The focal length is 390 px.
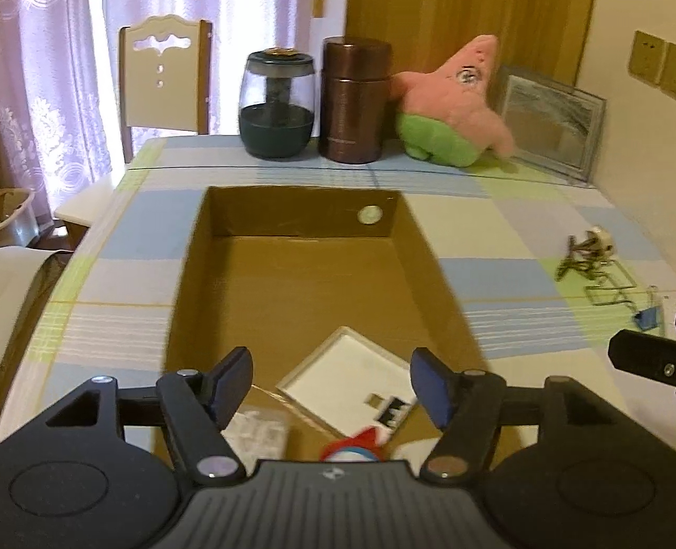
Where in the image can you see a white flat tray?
[349, 380]

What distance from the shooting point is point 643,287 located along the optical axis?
422 mm

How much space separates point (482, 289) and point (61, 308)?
17.15 inches

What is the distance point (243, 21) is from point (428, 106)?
102.5 cm

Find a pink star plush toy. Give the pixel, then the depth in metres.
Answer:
(451, 106), 0.543 metres

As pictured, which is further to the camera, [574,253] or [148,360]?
[574,253]

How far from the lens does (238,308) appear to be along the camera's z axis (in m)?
0.349

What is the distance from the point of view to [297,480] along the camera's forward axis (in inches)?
2.29

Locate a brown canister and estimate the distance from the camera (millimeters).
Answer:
(355,101), 544 millimeters

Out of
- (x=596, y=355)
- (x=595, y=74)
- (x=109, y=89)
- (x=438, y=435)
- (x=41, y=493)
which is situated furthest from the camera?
(x=109, y=89)

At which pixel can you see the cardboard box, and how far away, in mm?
(197, 261), 331 mm

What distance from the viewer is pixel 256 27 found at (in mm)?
1202

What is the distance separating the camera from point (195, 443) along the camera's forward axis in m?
0.067

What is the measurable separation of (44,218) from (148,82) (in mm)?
969

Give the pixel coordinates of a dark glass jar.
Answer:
[278,106]

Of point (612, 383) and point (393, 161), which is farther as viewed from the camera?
point (393, 161)

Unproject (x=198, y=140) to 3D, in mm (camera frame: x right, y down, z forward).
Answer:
(-241, -232, 625)

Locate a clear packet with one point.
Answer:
(259, 430)

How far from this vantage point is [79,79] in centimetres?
114.6

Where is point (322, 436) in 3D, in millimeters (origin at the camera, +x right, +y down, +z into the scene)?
(-11, 115, 263)

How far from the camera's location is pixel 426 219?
49.4cm

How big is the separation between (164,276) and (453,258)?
314 mm

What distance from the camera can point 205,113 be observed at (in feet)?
3.624
